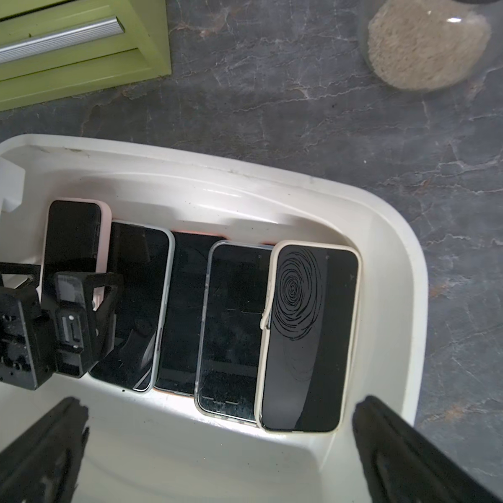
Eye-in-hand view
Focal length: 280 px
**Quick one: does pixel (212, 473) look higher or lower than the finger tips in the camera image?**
lower

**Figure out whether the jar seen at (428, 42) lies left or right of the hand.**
right

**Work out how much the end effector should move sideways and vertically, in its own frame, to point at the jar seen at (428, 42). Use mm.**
right: 162, up: 125

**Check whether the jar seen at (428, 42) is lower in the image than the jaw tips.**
no

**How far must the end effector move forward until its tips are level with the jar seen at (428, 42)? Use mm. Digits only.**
205

